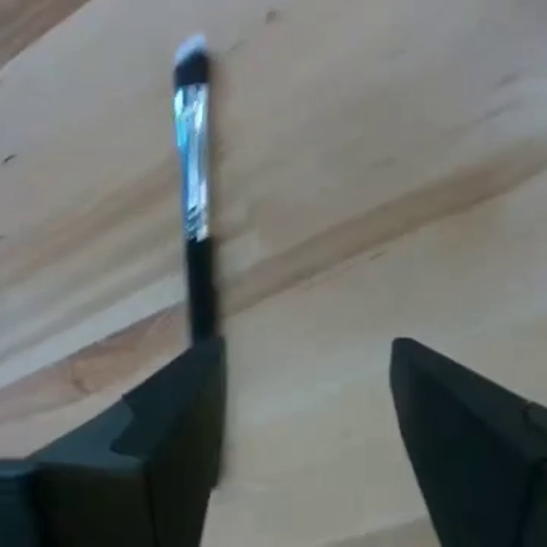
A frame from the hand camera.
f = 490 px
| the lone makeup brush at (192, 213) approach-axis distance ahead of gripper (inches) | 1.9 |
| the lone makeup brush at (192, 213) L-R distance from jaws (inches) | left by 1.3 |
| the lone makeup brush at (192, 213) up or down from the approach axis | up |
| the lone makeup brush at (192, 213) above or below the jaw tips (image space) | above |
